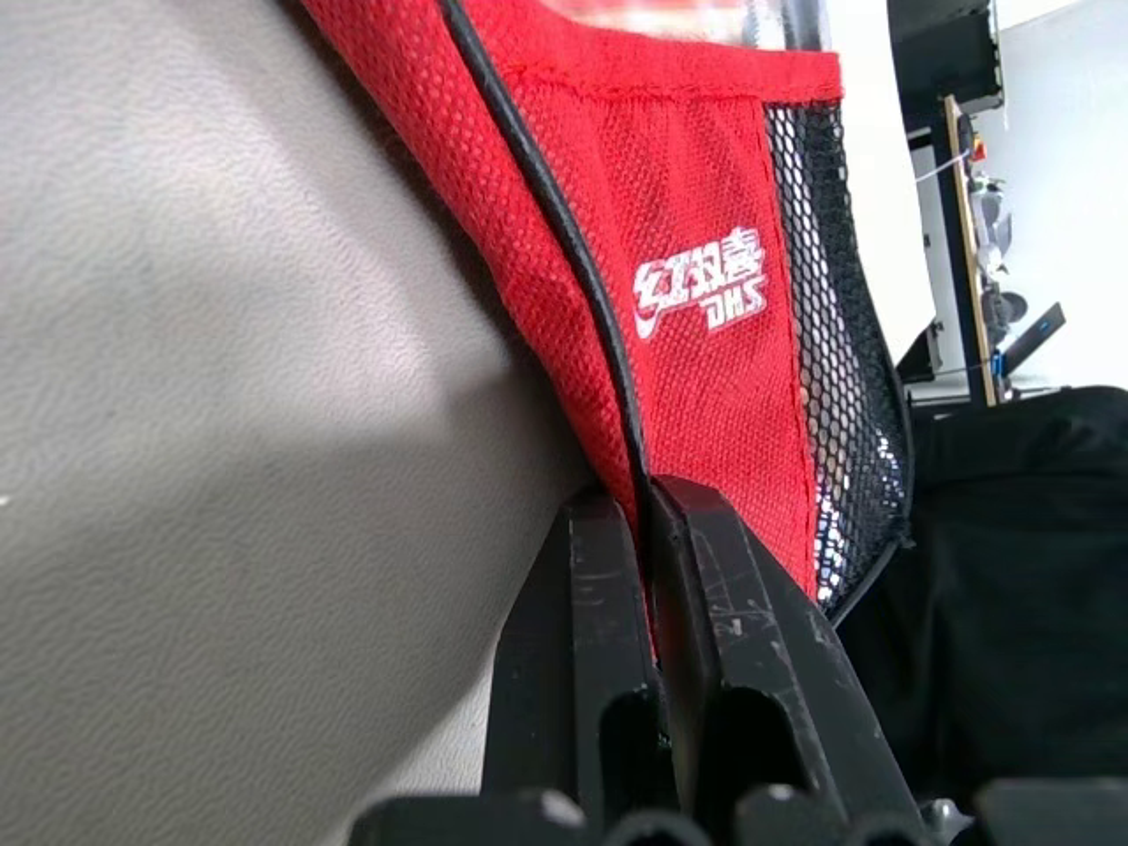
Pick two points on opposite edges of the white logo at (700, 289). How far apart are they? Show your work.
Physical size: about 1.5 cm
Endpoints: (686, 252), (715, 328)
Size in pixels = sqrt((715 - 686)^2 + (328 - 252)^2) = 81 px
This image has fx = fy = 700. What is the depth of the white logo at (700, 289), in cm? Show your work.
Depth = focal length * physical size / size in pixels = 700 * 1.5 / 81 = 13.0 cm
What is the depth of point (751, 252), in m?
0.132
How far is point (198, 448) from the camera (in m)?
0.070
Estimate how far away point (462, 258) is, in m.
0.090
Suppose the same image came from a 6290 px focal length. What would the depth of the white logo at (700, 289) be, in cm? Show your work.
Depth = focal length * physical size / size in pixels = 6290 * 1.5 / 81 = 116.5 cm
